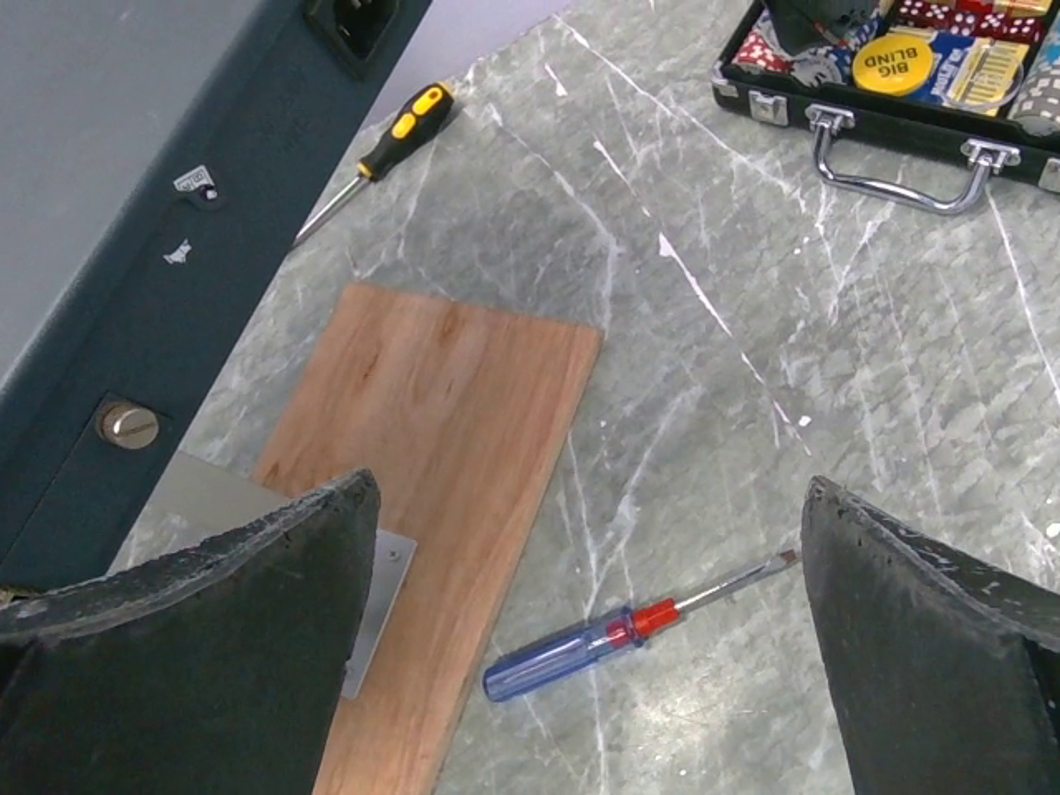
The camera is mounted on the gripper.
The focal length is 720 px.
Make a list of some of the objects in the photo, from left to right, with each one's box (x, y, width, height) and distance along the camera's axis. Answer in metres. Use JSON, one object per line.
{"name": "metal plate", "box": [149, 450, 267, 249], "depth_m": 0.351}
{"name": "wooden board", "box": [255, 285, 346, 510], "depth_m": 0.488}
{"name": "yellow black screwdriver", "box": [292, 83, 162, 165], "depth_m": 0.600}
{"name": "blue red screwdriver", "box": [484, 550, 316, 152], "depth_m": 0.404}

